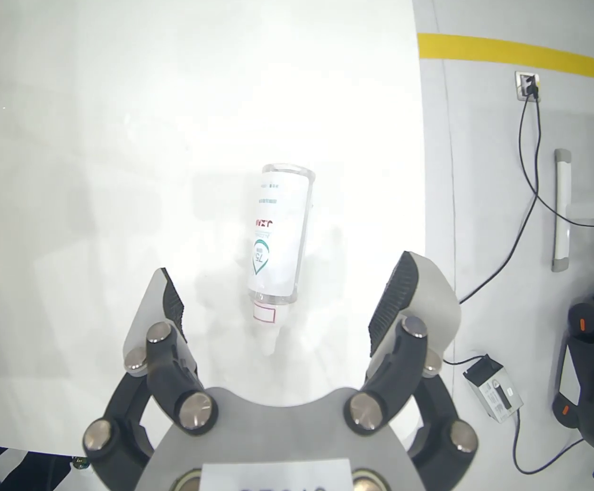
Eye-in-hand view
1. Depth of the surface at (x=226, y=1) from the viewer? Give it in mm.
175 millimeters, roughly.
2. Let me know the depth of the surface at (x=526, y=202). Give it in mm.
860 millimeters or so.
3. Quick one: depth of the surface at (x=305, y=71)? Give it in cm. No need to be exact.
Maybe 18 centimeters.
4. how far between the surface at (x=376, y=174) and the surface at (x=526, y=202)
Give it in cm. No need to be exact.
Close to 107 centimeters.
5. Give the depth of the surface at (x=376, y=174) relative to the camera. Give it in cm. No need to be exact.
The surface at (x=376, y=174) sits about 19 centimeters away.
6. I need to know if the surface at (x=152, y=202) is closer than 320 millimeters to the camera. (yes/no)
yes
